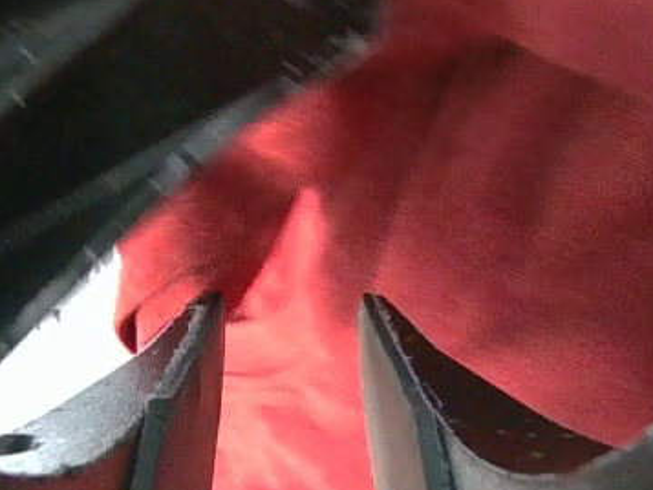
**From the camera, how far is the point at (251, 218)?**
Looks like 23 centimetres.

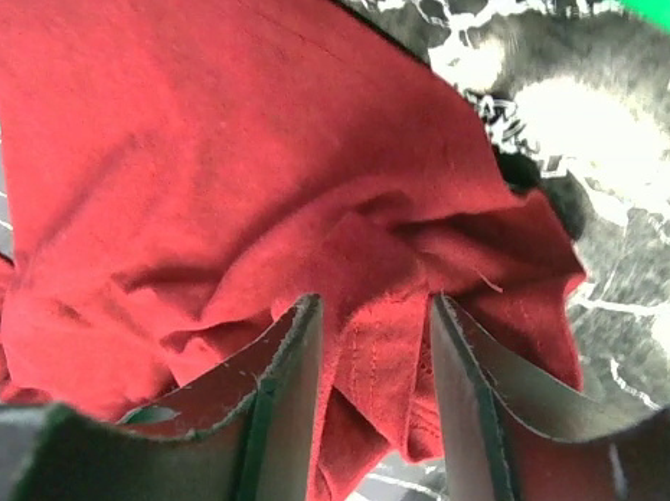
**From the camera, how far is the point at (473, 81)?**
Looks like 16 centimetres.

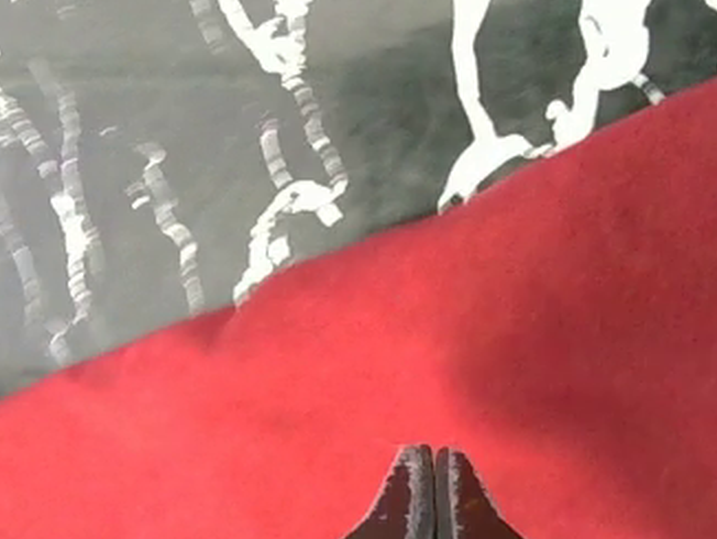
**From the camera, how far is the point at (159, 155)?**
Looks like 21 centimetres.

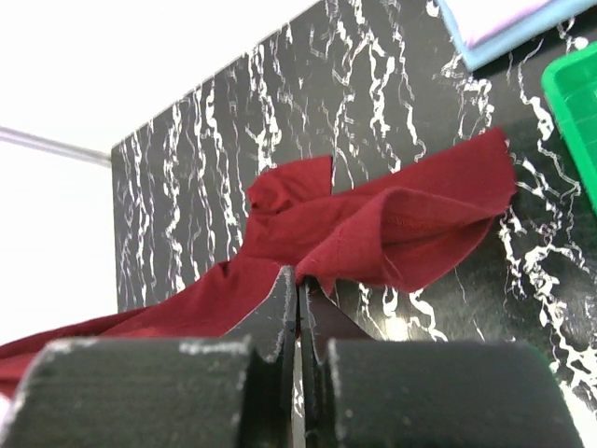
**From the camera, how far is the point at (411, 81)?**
Looks like 51 centimetres.

